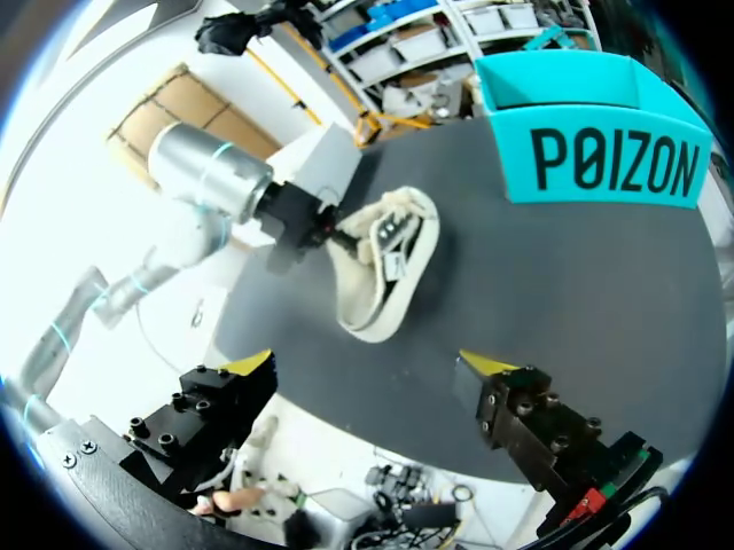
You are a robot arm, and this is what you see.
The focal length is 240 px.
Question: How far back from the lens is the surface at column 476, row 128, in m? Just the number.
Answer: 0.439

Question: Say how far the surface at column 422, row 319 is from the surface at column 562, row 186. Answer in m. Just the number.
Answer: 0.277

Question: What distance is there between the surface at column 310, row 425 and the surface at column 415, row 269, in m? Just the number.
Answer: 1.282

Question: Is it more than 0.5 meters from the camera to the surface at column 415, row 269? (yes/no)
Answer: no

Question: How long would a straight line from the surface at column 476, row 128 to the surface at column 545, row 258 be, in m? Just the number.
Answer: 0.360

Question: Please identify which of the surface at column 310, row 425 and the surface at column 422, row 319 is nearest the camera.
Answer: surface at column 422, row 319

Question: Given the surface at column 266, row 287 and the surface at column 545, row 258, return the one farther from the camera.
Answer: surface at column 266, row 287

